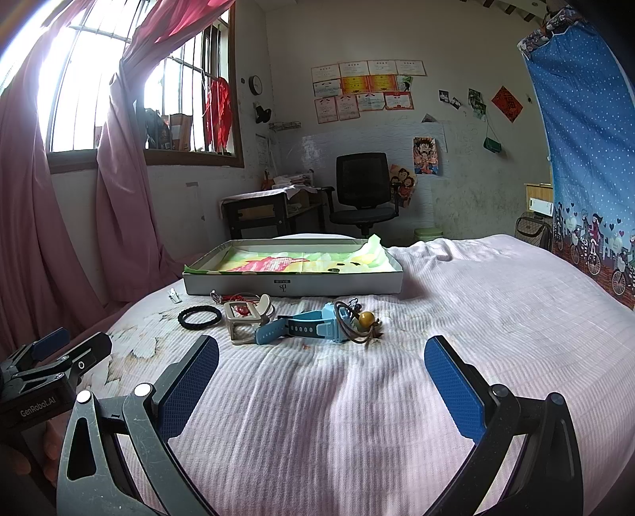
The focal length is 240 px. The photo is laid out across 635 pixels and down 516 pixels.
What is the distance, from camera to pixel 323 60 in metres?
1.83

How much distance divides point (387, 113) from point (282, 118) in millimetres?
1039

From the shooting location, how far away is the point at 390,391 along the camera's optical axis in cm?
16.9

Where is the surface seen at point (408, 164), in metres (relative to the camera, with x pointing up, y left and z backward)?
(0.977, -0.845, -2.055)

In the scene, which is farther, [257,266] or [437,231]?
[437,231]

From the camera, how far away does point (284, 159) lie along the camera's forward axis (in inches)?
88.23

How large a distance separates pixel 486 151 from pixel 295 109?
196.6cm

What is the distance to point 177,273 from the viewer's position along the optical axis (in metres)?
0.86

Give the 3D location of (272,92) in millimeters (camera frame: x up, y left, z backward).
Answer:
(1808, 487, -2007)

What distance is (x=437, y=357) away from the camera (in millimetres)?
94

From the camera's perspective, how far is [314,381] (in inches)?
7.22

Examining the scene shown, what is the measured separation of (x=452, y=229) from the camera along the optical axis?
2.15 meters

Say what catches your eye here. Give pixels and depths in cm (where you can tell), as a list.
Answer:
- beige square clip (243,318)
- blue watch (305,325): 25.4 cm
- shallow grey box (293,285): 34.7 cm
- black braided bracelet (199,318)
- blue fabric wardrobe (587,158)
- amber bead cord (363,321)

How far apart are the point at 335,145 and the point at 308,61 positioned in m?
1.05

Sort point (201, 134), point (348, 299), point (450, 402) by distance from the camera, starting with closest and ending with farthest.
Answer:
point (450, 402)
point (348, 299)
point (201, 134)

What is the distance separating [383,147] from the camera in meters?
2.05

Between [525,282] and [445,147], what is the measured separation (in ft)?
7.06

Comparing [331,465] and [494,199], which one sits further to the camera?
[494,199]
